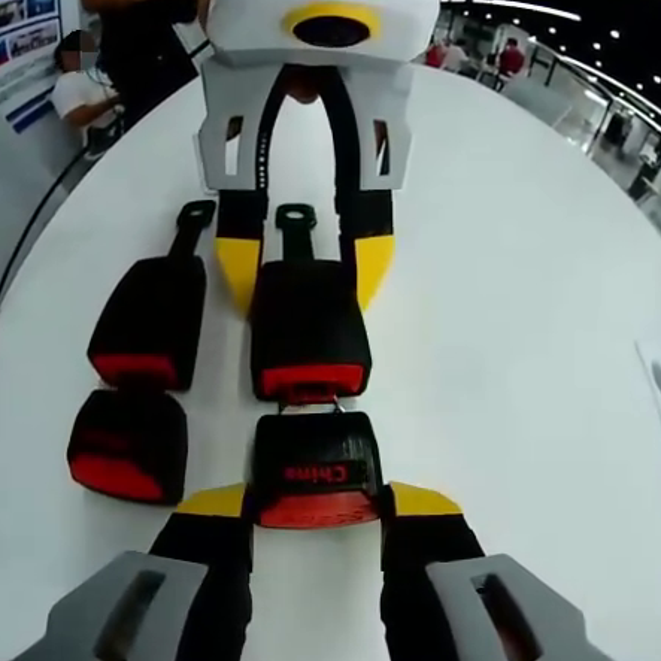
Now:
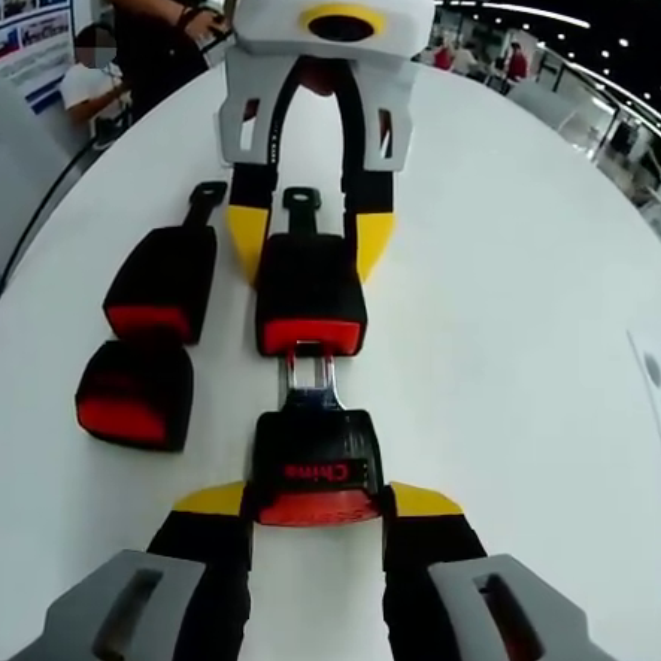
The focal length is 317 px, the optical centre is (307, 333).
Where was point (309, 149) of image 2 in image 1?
[301, 161]
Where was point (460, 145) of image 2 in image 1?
[459, 149]
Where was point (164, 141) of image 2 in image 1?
[152, 155]
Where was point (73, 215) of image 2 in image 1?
[59, 239]
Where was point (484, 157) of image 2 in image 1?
[483, 161]
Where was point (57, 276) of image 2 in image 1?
[44, 309]
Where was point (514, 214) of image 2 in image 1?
[517, 222]
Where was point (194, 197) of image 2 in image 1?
[182, 220]
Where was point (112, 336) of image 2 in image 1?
[101, 383]
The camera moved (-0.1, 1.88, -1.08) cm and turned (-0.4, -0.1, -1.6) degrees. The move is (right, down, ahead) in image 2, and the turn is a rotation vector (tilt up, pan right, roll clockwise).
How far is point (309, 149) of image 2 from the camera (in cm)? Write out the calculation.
In image 1: (301, 161)
Lens distortion: too large to triangulate
Depth ≈ 29.4 cm
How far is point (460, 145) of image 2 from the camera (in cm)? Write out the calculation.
In image 1: (459, 149)
Lens distortion: too large to triangulate
Depth ≈ 36.0 cm
